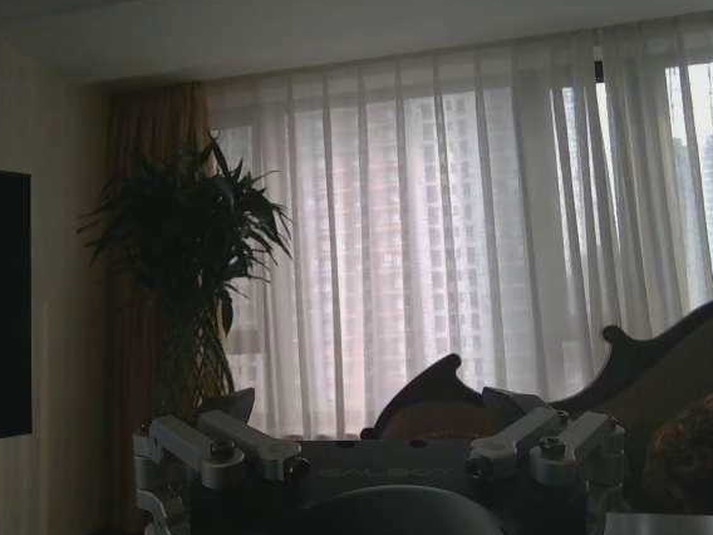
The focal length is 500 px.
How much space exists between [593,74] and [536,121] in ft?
1.11

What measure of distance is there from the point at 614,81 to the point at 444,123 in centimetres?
80.1

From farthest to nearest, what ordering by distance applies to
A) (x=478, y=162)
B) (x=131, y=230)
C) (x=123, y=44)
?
1. (x=478, y=162)
2. (x=123, y=44)
3. (x=131, y=230)

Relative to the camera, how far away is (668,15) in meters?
2.17

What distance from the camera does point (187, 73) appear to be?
93.52 inches

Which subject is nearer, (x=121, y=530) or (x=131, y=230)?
(x=131, y=230)

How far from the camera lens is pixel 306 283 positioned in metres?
2.45

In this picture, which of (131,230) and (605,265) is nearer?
(131,230)

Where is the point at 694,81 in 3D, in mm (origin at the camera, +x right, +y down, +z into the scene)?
(1544, -851, 2305)

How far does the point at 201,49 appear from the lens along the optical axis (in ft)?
7.03

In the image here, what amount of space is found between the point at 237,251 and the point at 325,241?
718mm

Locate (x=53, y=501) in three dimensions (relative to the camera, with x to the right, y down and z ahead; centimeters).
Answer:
(-129.1, 99.7, 202.1)

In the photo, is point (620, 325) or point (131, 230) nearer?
point (131, 230)

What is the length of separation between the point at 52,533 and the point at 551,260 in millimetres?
2487

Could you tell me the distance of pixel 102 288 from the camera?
2412 mm

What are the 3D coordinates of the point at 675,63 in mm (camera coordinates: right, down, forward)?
(1471, -939, 2325)

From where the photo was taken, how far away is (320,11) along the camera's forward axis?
193.2 centimetres

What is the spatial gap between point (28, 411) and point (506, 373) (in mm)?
1920

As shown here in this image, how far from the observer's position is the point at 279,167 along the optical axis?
8.337ft

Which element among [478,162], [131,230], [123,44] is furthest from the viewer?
[478,162]

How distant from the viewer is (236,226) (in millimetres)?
1740

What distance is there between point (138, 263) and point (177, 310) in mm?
221

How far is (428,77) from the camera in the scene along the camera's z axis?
8.099ft
